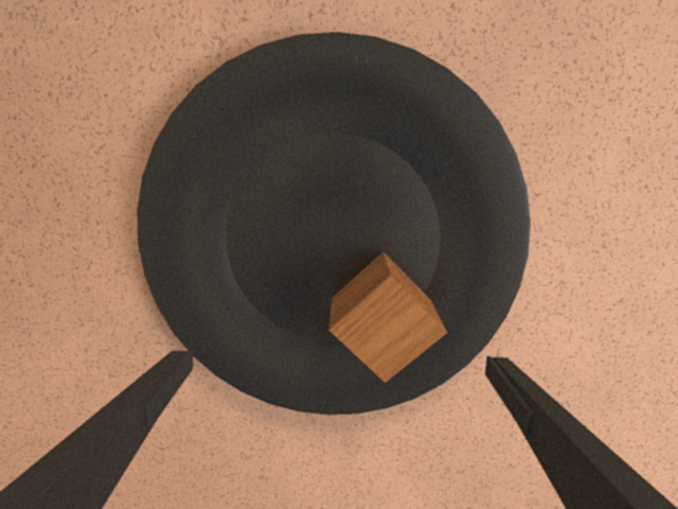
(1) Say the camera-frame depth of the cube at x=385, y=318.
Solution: About 8.2 inches.
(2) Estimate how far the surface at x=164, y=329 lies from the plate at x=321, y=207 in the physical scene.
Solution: About 5.3 inches.
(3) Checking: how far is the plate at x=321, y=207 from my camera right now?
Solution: About 9.4 inches.
